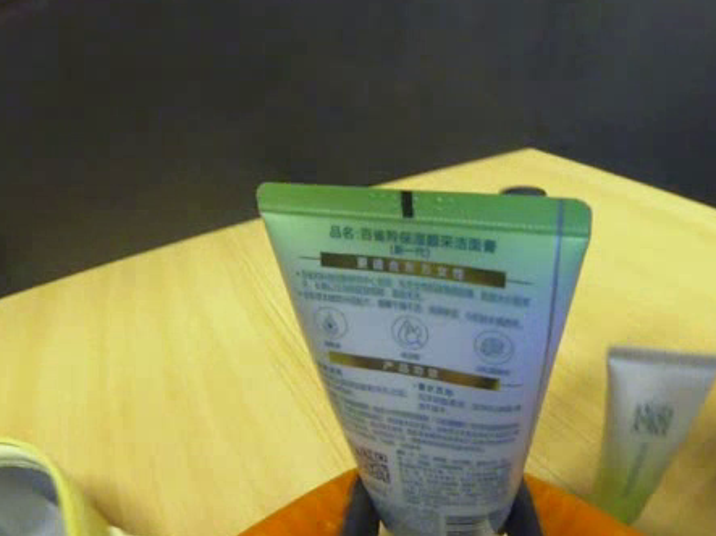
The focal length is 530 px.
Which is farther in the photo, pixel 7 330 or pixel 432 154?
pixel 432 154

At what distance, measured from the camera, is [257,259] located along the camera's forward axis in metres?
0.45

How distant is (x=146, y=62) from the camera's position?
40.5 centimetres

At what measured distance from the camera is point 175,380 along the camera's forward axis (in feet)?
1.01

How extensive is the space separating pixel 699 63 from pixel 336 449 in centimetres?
73.3

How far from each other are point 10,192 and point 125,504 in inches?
14.12

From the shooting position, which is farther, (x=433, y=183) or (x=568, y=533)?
(x=433, y=183)

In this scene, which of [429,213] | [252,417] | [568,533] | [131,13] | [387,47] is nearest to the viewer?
[429,213]

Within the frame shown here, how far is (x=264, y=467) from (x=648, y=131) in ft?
2.29

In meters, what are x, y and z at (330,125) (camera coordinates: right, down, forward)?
(-0.032, -0.167, 0.517)

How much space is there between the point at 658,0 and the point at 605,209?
0.40m

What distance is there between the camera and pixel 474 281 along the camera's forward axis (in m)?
0.07

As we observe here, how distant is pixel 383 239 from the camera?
7.2 cm

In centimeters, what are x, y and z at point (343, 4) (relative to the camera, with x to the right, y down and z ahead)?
(-2.4, -28.9, 44.3)

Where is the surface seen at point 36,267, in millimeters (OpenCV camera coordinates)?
(-335, 1, 461)

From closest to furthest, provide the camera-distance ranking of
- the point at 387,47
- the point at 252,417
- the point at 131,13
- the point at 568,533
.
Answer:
the point at 568,533 → the point at 252,417 → the point at 131,13 → the point at 387,47

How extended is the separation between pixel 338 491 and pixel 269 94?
0.44 meters

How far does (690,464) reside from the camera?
7.75 inches

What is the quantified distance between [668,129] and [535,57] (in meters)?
0.25

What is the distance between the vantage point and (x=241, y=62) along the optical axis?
0.44 metres

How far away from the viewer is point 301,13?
43.5cm

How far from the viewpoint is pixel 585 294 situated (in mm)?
338

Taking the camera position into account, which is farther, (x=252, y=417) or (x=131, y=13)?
(x=131, y=13)
